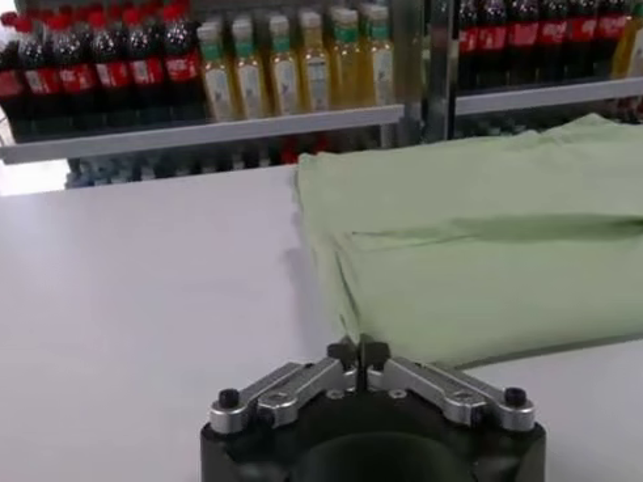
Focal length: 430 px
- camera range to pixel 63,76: 32.5in
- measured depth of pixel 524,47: 35.1in
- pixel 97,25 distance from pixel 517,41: 32.7in
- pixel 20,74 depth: 32.3in
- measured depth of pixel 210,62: 33.4in
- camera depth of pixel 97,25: 32.0in
